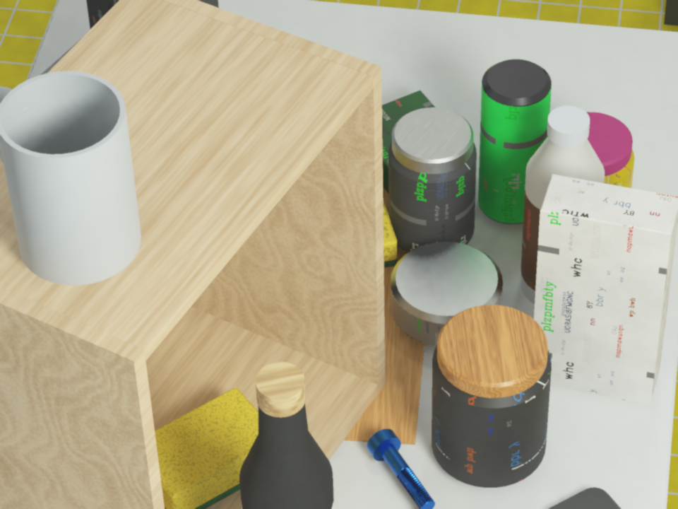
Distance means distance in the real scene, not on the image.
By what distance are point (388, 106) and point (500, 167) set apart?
14.2cm

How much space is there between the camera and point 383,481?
1597mm

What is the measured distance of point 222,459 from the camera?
155.7cm

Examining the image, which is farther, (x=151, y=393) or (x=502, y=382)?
(x=151, y=393)

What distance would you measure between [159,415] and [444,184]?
0.28 metres

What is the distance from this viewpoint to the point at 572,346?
161.8 centimetres

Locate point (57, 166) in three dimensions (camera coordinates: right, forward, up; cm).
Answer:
(-15.6, 123.7, 4.9)

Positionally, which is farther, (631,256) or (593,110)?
(593,110)

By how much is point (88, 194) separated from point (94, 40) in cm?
22.9

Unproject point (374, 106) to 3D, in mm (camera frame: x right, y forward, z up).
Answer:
(23, 1447, 96)

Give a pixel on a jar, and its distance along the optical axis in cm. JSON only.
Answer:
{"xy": [432, 178], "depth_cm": 168.1}

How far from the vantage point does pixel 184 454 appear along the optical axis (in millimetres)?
1561

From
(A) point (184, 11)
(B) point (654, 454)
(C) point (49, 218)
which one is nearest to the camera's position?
(C) point (49, 218)

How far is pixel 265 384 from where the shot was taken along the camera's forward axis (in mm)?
1358

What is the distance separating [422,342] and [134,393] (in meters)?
0.43

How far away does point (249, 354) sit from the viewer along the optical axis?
5.470 feet

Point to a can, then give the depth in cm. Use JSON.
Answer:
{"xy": [441, 287], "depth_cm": 167.7}

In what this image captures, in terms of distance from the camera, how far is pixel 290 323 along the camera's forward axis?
165.0 centimetres

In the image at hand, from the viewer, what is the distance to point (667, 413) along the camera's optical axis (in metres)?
1.64
